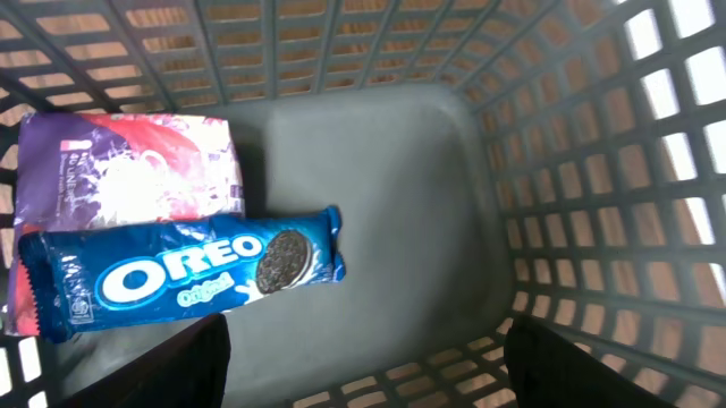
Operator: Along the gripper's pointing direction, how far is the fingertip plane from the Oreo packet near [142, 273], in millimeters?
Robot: I'd say 95mm.
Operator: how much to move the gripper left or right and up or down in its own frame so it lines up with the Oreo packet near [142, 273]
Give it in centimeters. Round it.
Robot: The gripper should go 12cm to the left and 5cm down.
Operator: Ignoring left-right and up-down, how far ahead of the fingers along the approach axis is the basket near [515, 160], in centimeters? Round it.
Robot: It's 22cm.
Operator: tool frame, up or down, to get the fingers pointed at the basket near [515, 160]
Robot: For pointing at the basket near [515, 160], the required vertical shift in the end effector's frame is down.
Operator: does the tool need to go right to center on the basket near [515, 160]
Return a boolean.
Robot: True
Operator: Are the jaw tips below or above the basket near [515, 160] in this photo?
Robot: In the photo, the jaw tips are below the basket near [515, 160].
